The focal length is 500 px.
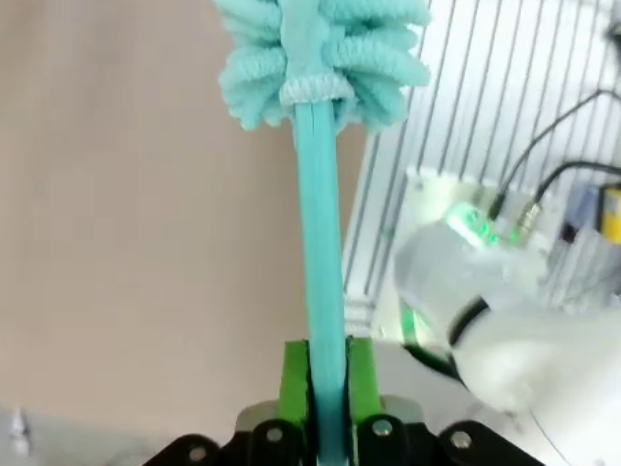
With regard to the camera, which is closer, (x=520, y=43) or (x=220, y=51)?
(x=220, y=51)

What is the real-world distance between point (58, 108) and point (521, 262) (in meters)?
0.532

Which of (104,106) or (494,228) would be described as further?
(494,228)

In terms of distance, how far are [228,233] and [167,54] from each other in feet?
0.574

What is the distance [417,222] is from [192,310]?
0.998 feet

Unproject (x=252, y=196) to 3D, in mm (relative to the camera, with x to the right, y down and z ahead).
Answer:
(-53, -33, 456)

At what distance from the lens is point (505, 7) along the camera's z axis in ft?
1.800

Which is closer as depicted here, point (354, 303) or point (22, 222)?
point (22, 222)

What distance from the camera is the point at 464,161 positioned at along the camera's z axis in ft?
2.014

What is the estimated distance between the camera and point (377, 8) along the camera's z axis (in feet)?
0.370

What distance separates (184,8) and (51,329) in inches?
14.02

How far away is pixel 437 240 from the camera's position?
0.595 meters

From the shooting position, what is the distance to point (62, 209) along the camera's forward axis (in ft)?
1.434

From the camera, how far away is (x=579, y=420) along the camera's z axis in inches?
11.94

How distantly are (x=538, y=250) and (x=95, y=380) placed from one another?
585 mm

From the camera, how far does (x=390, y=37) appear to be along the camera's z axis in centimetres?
12.0

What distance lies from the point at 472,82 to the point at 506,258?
21.9cm

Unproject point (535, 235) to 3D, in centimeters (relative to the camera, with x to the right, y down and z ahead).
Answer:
(30.3, 0.3, 62.6)

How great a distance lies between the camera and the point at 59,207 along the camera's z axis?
437 mm

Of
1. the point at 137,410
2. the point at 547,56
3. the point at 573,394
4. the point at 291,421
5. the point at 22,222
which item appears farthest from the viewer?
the point at 547,56

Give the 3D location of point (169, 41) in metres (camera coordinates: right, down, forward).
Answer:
(-0.121, -0.165, 0.396)

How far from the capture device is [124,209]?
0.445 metres

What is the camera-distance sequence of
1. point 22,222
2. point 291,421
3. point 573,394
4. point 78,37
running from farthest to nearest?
point 22,222, point 78,37, point 573,394, point 291,421
